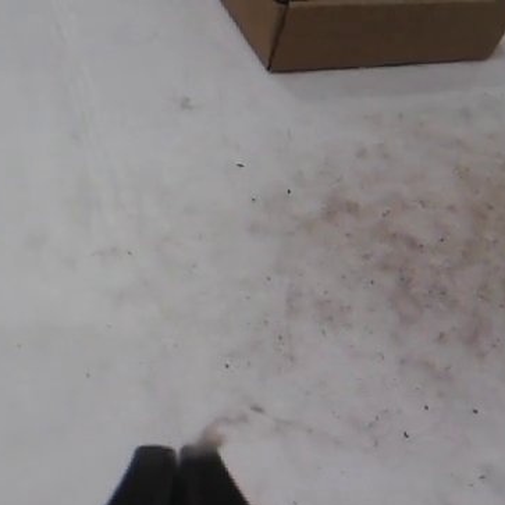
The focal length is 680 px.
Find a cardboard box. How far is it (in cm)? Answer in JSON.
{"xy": [292, 34], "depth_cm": 37.4}
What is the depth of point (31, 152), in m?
0.318
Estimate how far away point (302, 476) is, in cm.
22.5
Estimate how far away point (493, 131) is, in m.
0.378
